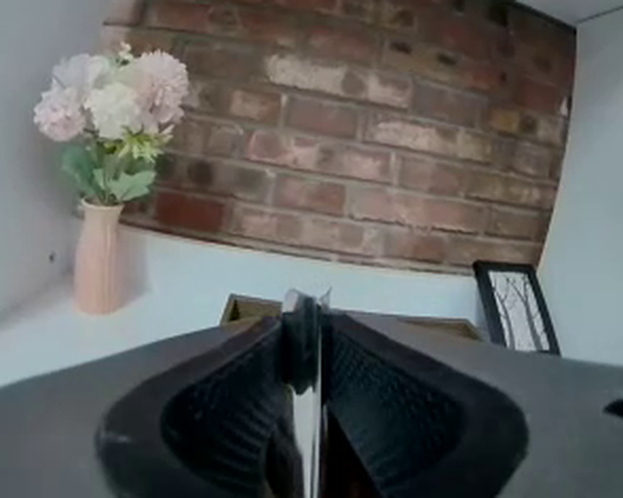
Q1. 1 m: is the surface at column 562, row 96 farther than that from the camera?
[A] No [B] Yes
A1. A

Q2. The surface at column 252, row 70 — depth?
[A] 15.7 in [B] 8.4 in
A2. A

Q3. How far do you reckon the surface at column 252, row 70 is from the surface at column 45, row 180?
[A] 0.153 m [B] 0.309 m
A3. B

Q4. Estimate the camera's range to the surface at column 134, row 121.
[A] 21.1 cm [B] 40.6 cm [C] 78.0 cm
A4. A

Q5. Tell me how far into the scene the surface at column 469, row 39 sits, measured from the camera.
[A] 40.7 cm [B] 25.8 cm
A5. A

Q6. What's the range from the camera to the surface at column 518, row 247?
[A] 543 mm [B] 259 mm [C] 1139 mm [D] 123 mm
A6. A

